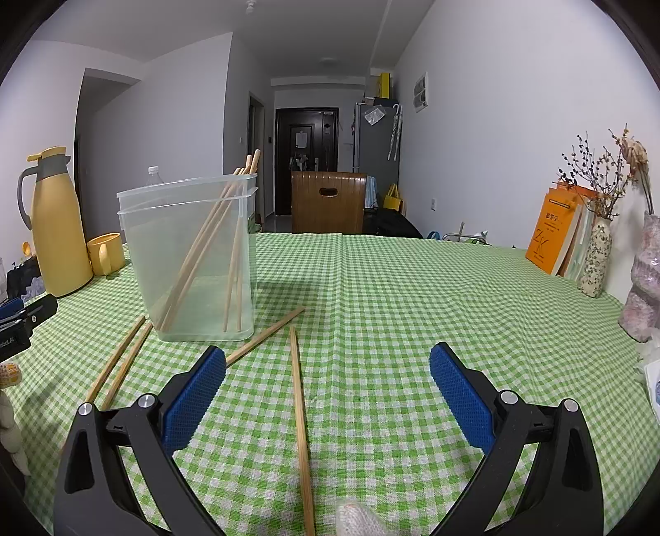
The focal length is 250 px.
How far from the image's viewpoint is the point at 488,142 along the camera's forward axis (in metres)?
0.97

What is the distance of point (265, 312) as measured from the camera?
12.90 inches

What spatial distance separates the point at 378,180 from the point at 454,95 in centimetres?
172.5

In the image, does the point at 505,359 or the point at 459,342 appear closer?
the point at 505,359

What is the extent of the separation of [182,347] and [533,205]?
3.651 ft

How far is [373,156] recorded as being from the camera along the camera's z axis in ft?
9.18

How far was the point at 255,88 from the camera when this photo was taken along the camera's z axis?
115.50 inches

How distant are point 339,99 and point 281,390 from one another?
16.441 feet

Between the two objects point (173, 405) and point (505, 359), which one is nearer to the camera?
point (173, 405)

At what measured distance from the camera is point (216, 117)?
7.205 feet

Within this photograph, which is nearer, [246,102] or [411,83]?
[411,83]

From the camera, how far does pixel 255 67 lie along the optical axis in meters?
2.71

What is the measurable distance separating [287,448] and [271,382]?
7.3 cm

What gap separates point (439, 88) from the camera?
1419 millimetres

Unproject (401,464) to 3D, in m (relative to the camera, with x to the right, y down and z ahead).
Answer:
(0.052, 0.137, 0.139)

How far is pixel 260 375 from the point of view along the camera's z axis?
224 mm

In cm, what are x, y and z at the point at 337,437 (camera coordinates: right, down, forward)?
(0.7, 12.5, 16.5)
